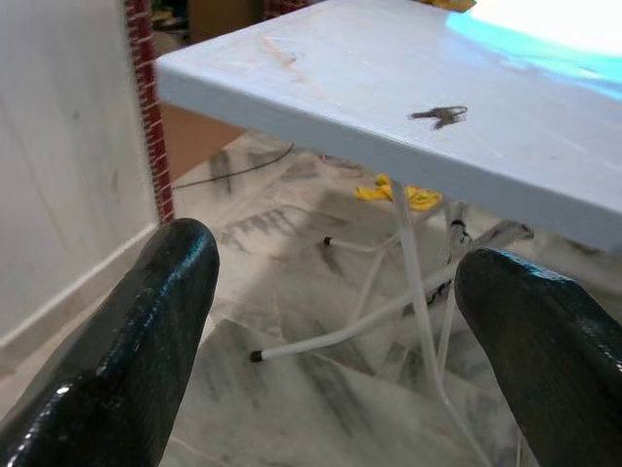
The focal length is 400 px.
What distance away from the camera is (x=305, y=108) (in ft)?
1.309

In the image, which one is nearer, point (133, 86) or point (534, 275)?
point (534, 275)

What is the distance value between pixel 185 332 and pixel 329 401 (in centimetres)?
91.7

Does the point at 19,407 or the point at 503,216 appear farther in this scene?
the point at 503,216

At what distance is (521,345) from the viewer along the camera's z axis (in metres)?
0.079

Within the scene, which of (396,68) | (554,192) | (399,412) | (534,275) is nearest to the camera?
(534,275)

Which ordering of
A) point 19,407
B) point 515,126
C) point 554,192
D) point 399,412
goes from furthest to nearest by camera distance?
point 399,412 > point 515,126 > point 554,192 > point 19,407

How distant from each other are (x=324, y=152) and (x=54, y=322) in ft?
2.884

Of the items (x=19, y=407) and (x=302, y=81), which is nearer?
(x=19, y=407)

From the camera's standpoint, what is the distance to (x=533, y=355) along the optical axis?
0.246 ft

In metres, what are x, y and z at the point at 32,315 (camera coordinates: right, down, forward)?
(-0.640, 0.186, 0.898)

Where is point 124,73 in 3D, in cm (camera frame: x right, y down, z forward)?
(-43.3, -37.1, 90.4)

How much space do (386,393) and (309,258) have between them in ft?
1.549

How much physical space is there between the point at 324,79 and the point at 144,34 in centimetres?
63.0

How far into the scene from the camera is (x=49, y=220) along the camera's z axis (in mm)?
858

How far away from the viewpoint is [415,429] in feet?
2.923

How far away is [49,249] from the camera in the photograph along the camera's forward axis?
0.882 m

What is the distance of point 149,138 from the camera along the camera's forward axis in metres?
1.003

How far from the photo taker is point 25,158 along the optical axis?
30.70 inches

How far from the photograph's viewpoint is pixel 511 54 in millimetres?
700

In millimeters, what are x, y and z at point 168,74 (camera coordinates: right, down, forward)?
(-162, -179, 441)

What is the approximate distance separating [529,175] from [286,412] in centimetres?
74.5

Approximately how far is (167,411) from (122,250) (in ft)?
3.679
